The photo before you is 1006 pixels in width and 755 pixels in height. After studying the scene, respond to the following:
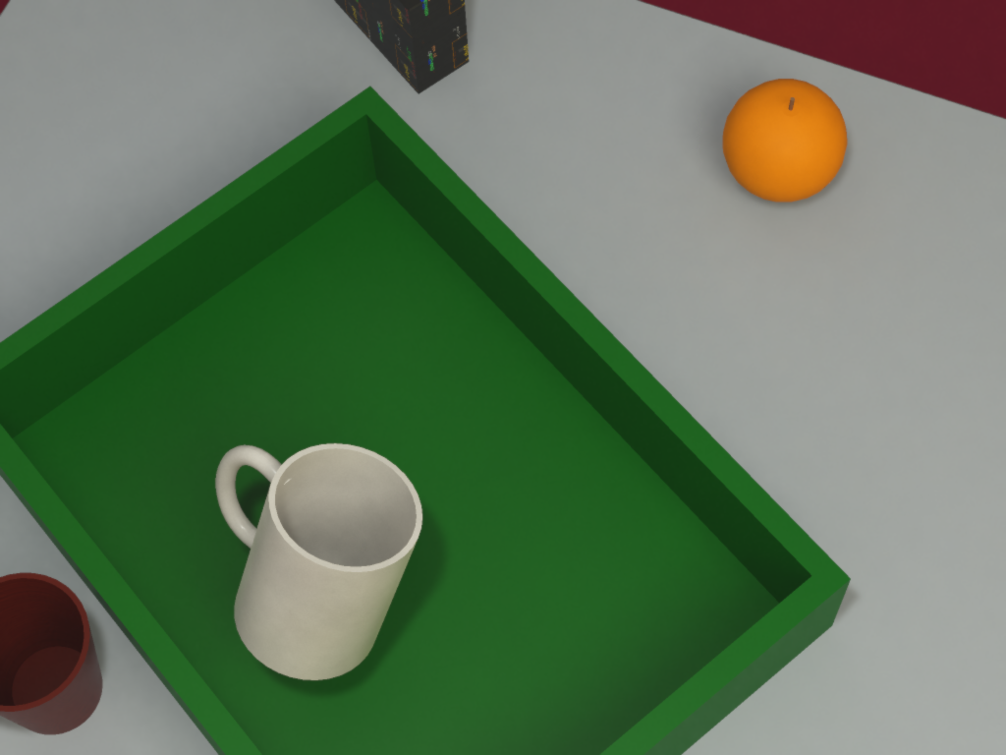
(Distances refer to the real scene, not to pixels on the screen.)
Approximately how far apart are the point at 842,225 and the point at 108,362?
44.5 centimetres

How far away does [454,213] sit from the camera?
1.10m

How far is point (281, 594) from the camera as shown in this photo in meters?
0.93

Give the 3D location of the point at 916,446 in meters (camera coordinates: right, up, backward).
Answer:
(0.236, -0.040, -1.104)

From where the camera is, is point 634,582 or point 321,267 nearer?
point 634,582

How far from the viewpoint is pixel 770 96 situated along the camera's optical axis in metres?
1.13

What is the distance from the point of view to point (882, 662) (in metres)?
1.05

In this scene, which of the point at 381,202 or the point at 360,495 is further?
the point at 381,202

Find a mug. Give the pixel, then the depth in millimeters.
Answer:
(335, 525), 997 millimeters

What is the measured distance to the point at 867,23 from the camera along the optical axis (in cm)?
203.5

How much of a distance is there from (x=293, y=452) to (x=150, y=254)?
13.8cm

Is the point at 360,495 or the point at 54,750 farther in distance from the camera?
the point at 54,750

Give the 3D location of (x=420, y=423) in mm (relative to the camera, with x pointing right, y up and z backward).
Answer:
(-47, -26, -1115)

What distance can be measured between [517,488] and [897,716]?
0.797ft

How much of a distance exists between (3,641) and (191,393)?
0.601 ft

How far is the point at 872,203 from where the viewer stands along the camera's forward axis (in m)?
1.18

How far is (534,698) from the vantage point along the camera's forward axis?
41.02 inches

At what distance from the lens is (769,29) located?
2.03 meters
